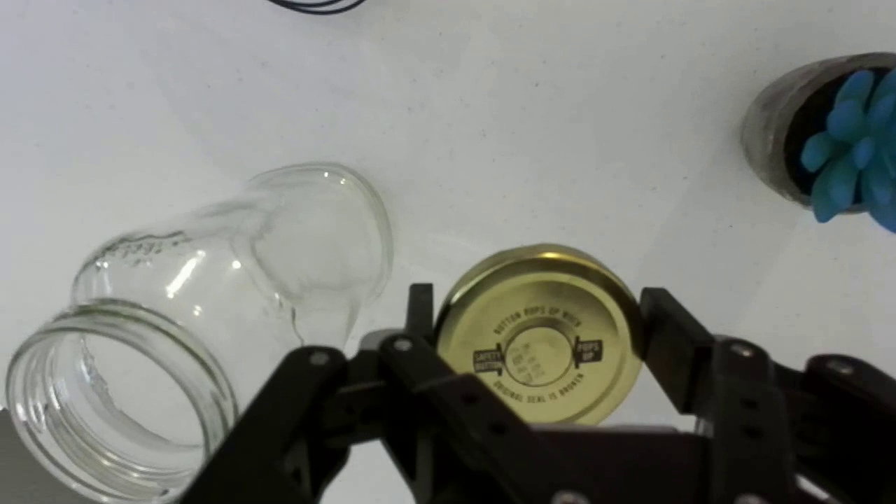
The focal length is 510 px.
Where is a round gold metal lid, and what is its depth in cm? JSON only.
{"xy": [539, 354], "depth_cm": 16.1}
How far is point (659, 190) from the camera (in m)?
0.27
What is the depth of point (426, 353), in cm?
11.7
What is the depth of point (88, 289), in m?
0.15
